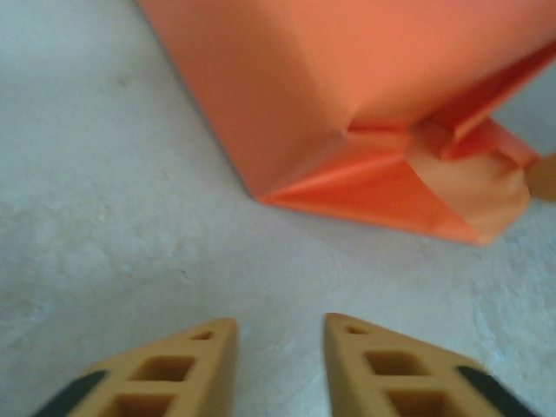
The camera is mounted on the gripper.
> Does the camera see the surface at (103, 277) at a greater distance than the surface at (337, 249)?
No.
> how far the surface at (497, 64) from the surface at (260, 38)
Use cm.
Around 8.7 cm.
> Is the distance from the camera to the surface at (484, 142) smaller than the distance from the camera to the surface at (260, 38)?
No.
> Which sits closer to the camera, the surface at (466, 234) or the surface at (497, 64), in this frame?
The surface at (497, 64).
